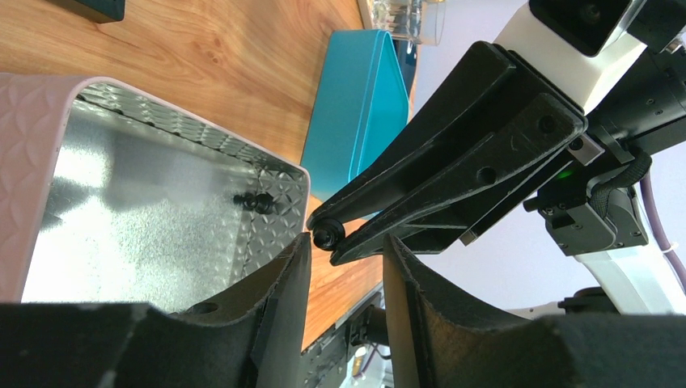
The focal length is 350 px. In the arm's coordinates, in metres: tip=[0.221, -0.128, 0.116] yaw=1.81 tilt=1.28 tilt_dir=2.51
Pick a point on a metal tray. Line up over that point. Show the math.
Metal tray: pixel (129, 225)
Spot straight below the gripper: (154, 210)
Offset right in the image ~ -0.015 m
Offset up in the image ~ -0.004 m
Image right, in the arm's axes = (cos(yaw), sin(yaw)) = (cos(1.81), sin(1.81)) = (-0.237, 0.972)
Image up, in the arm's axes = (-sin(yaw), cos(yaw)) = (-0.972, -0.237)
Move = offset right * image right + offset up * image up = -0.015 * (-0.237, 0.972) + (-0.004) * (-0.972, -0.237) = (0.007, -0.014) m
Target = tip + move = (0.221, -0.128) + (0.007, -0.014) = (0.228, -0.142) m
Distance to move = sqrt(0.007**2 + (-0.014)**2) = 0.016 m
Lined up before the move (within 0.02 m)? 0.016 < 0.02, so yes
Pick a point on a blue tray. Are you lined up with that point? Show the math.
Blue tray: pixel (358, 121)
Spot straight below the gripper: (154, 210)
Offset right in the image ~ 0.194 m
Offset up in the image ~ 0.046 m
Image right, in the arm's axes = (cos(yaw), sin(yaw)) = (cos(1.81), sin(1.81)) = (-0.237, 0.972)
Image up, in the arm's axes = (-sin(yaw), cos(yaw)) = (-0.972, -0.237)
Move = offset right * image right + offset up * image up = 0.194 * (-0.237, 0.972) + 0.046 * (-0.972, -0.237) = (-0.091, 0.178) m
Target = tip + move = (0.221, -0.128) + (-0.091, 0.178) = (0.130, 0.050) m
Distance to move = sqrt((-0.091)**2 + 0.178**2) = 0.200 m
Lined up (within 0.02 m)? 0.200 >= 0.02, so no
